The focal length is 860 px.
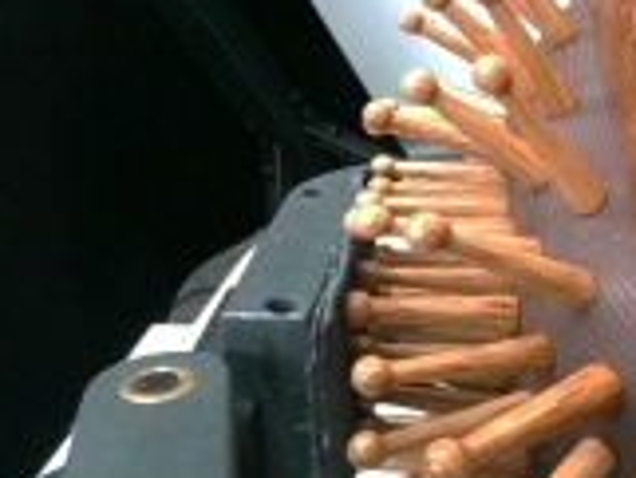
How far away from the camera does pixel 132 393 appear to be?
0.076 m

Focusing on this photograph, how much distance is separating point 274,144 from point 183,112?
166 millimetres

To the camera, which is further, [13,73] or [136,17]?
[136,17]

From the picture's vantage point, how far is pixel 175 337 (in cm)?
53.8

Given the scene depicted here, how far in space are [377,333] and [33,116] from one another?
54.97 inches

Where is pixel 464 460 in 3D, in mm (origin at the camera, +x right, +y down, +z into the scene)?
(13, 19, 73)

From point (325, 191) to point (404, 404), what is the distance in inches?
1.44

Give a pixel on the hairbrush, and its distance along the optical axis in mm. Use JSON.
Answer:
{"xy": [630, 318], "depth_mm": 73}

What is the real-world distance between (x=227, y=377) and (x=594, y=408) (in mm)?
32

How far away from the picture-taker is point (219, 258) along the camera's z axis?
64.02 inches

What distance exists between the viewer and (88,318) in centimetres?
147.9

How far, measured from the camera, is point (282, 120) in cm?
150.5

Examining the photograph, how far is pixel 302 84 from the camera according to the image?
1516mm

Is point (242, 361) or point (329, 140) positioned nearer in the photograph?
point (242, 361)

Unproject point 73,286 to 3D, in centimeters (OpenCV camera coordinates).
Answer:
(-37.8, 7.2, 146.0)

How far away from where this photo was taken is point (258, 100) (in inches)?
58.53

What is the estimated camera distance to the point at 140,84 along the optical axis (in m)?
1.505

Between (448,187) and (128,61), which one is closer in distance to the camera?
(448,187)
